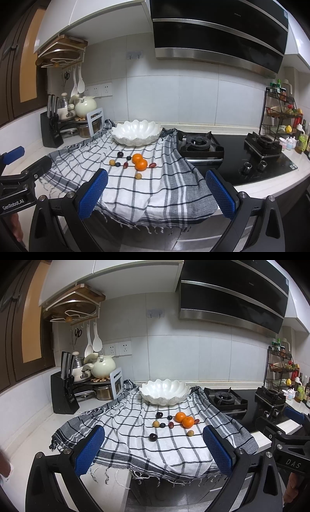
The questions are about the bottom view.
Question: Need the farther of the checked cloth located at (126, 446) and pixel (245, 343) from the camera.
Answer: pixel (245, 343)

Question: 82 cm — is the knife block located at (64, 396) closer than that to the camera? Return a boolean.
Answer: true

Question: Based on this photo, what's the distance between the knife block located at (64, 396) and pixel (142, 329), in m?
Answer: about 0.599 m

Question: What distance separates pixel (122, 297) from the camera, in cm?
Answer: about 59.0 cm

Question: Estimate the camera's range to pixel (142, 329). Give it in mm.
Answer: about 683 mm

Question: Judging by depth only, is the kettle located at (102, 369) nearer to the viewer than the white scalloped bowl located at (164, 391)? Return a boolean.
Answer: true

